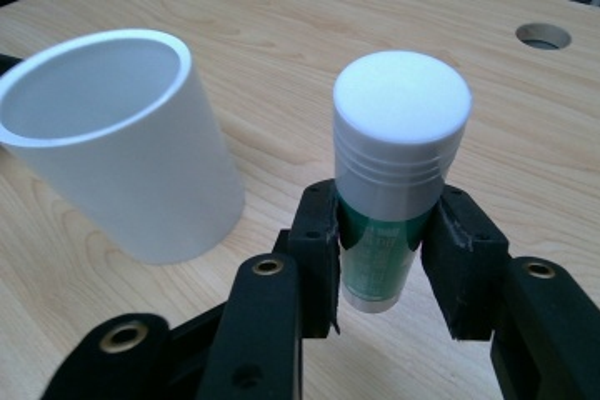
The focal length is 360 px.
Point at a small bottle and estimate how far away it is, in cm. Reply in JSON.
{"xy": [400, 92], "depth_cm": 7.1}
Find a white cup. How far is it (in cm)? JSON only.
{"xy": [104, 102], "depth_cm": 19.6}
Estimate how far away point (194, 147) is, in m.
0.169
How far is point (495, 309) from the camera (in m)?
0.077
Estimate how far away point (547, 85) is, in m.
0.295
